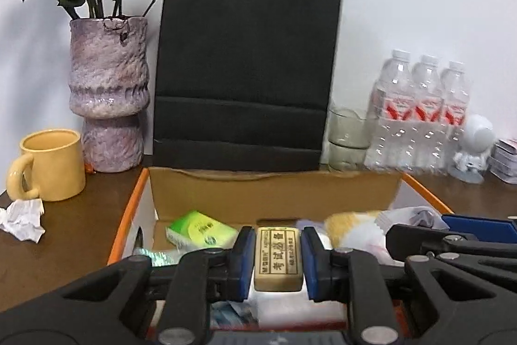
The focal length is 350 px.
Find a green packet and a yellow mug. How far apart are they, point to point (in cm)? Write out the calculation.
Green packet: pixel (194, 232), depth ≈ 35.9 cm
Yellow mug: pixel (49, 164), depth ≈ 38.8 cm
Difference across the image ≈ 22.4 cm
Depth difference = 38.8 − 35.9 = 2.9 cm
Distance = √(difference across the image² + depth difference²) = √(22.4² + 2.9²) = 22.6 cm
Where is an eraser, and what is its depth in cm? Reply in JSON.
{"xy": [277, 244], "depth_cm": 13.1}
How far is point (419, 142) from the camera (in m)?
0.629
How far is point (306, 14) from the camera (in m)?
0.460
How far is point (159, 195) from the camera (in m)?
0.392
